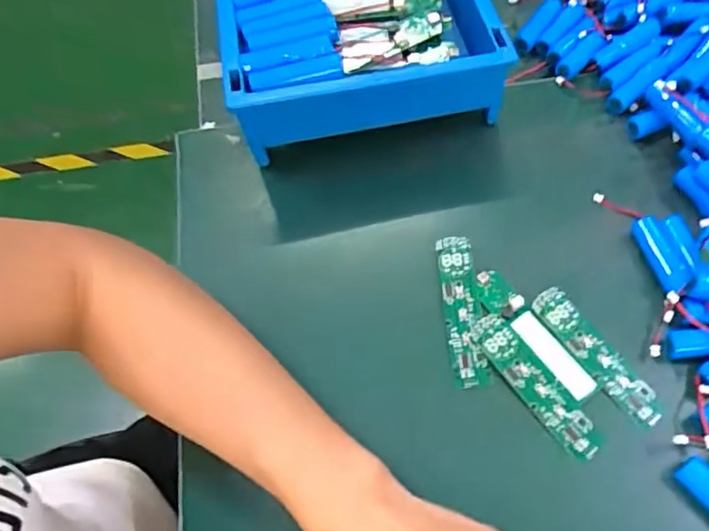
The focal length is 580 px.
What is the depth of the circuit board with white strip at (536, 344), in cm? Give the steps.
Edge pixels: (477, 273), (593, 394)
Real size ≈ 12.0 cm
Apparent size = √((593 − 477)² + (394 − 273)²) = 168 px
Depth = focal length × real size / apparent size = 580 × 12.0 / 168 = 41.4 cm
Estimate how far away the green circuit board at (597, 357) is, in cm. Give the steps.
Edge pixels: (539, 294), (657, 423)
Real size ≈ 12.3 cm
Apparent size = √((657 − 539)² + (423 − 294)²) = 175 px
Depth = focal length × real size / apparent size = 580 × 12.3 / 175 = 40.8 cm
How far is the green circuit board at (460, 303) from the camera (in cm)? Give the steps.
Edge pixels: (451, 236), (472, 387)
Real size ≈ 11.2 cm
Apparent size = √((472 − 451)² + (387 − 236)²) = 152 px
Depth = focal length × real size / apparent size = 580 × 11.2 / 152 = 42.7 cm
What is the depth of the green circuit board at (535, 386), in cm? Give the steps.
Edge pixels: (478, 320), (594, 455)
Real size ≈ 12.2 cm
Apparent size = √((594 − 478)² + (455 − 320)²) = 178 px
Depth = focal length × real size / apparent size = 580 × 12.2 / 178 = 39.8 cm
